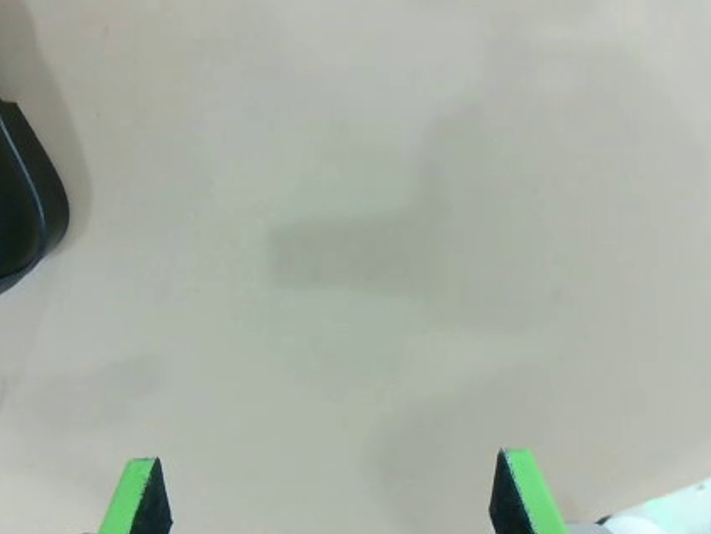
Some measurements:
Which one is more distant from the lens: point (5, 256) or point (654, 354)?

point (654, 354)

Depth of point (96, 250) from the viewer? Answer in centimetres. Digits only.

28

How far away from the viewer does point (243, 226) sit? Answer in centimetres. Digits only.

28

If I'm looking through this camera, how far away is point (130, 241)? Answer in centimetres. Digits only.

28

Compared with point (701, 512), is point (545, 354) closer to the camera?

Yes.

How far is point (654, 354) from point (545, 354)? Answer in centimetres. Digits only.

6

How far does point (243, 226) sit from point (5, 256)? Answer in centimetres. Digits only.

11

